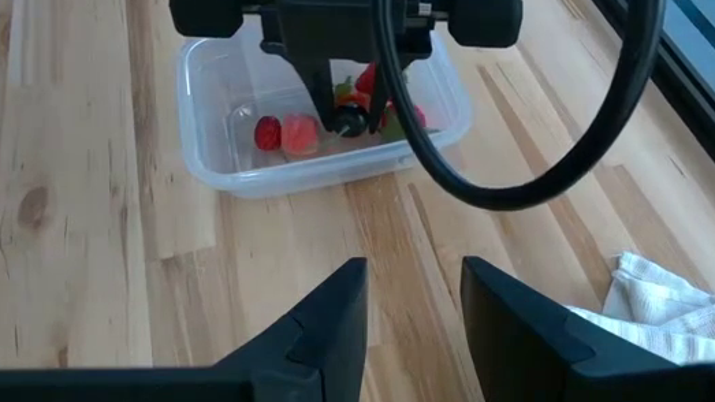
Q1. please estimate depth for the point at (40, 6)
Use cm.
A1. 37.3 centimeters

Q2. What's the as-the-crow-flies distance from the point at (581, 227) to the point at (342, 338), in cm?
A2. 27.8 centimeters

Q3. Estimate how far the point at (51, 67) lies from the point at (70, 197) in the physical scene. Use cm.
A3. 12.0 centimeters

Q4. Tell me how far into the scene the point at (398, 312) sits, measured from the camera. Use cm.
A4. 26.8 centimeters

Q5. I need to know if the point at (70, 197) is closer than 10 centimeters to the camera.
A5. no

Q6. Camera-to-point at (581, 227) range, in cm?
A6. 29.9 centimeters

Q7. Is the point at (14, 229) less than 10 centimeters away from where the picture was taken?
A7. no

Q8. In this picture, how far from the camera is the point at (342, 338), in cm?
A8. 6.9 centimeters

